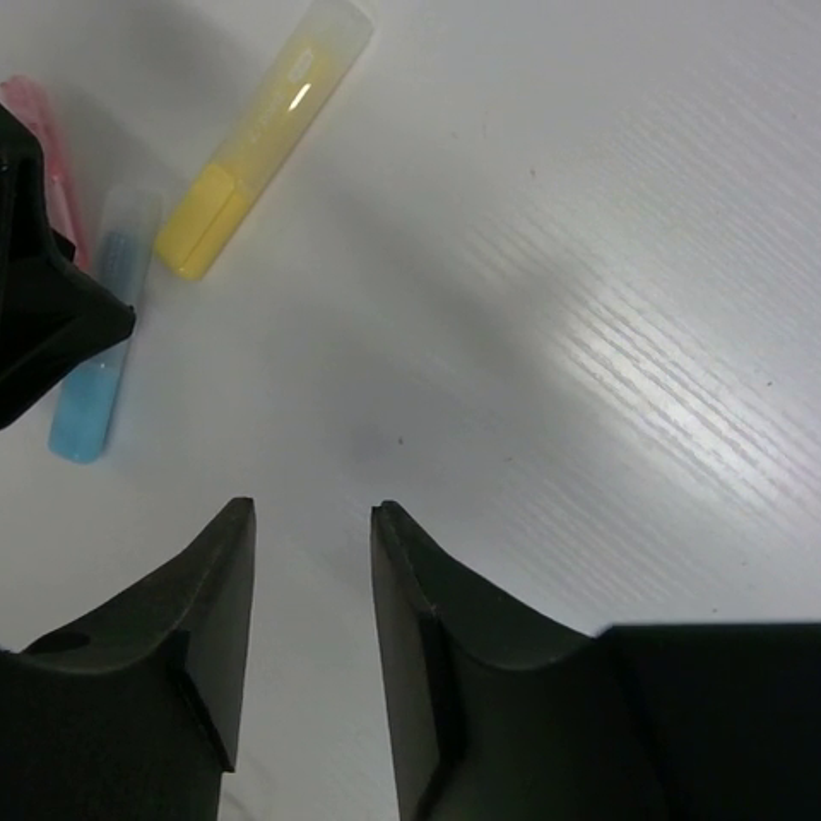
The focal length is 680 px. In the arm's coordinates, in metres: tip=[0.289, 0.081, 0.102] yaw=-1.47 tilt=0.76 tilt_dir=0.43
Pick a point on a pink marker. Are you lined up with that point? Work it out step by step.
Pink marker: at (24, 98)
Where the gripper would land if lowered vertically: (404, 433)
Offset right in the picture ≈ -0.158 m
Offset up in the picture ≈ 0.136 m
Picture right, in the arm's axes = (cos(yaw), sin(yaw)) = (cos(-1.47), sin(-1.47)) = (0.101, -0.995)
Picture up, in the arm's axes = (-sin(yaw), cos(yaw)) = (0.995, 0.101)
Move = offset right × picture right + offset up × picture up = -0.158 × (0.101, -0.995) + 0.136 × (0.995, 0.101) = (0.119, 0.171) m
New position = tip + move = (0.289, 0.081) + (0.119, 0.171) = (0.408, 0.252) m
Distance to move = √(0.119² + 0.171²) = 0.208 m
Lined up (within 0.02 m)? 0.208 ≥ 0.02, so no
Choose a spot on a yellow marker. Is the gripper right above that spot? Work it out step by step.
Yellow marker: at (329, 41)
Where the gripper would land if lowered vertically: (404, 433)
Offset right in the picture ≈ -0.028 m
Offset up in the picture ≈ 0.145 m
Picture right, in the arm's axes = (cos(yaw), sin(yaw)) = (cos(-1.47), sin(-1.47)) = (0.101, -0.995)
Picture up, in the arm's axes = (-sin(yaw), cos(yaw)) = (0.995, 0.101)
Move = offset right × picture right + offset up × picture up = -0.028 × (0.101, -0.995) + 0.145 × (0.995, 0.101) = (0.141, 0.043) m
New position = tip + move = (0.289, 0.081) + (0.141, 0.043) = (0.430, 0.124) m
Distance to move = √(0.141² + 0.043²) = 0.147 m
Lined up (within 0.02 m)? 0.147 ≥ 0.02, so no
